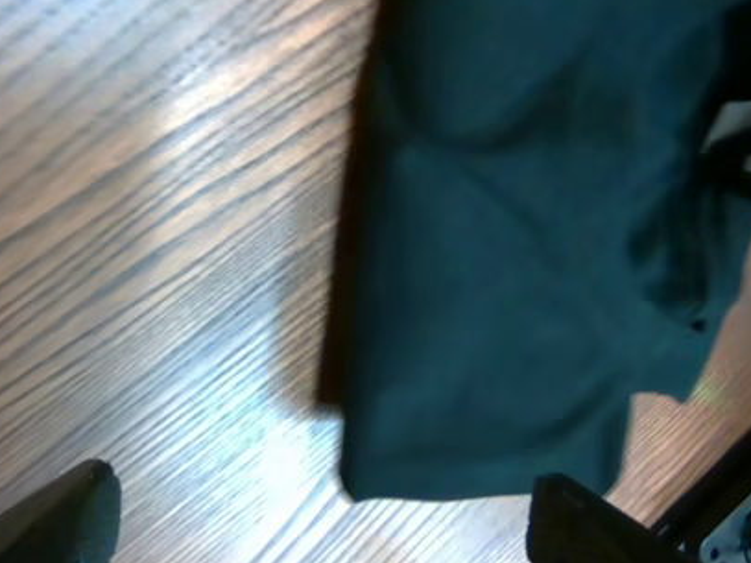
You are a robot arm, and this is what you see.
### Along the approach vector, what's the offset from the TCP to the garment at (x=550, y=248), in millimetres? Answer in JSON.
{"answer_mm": 178}

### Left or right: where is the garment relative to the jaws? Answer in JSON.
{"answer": "right"}

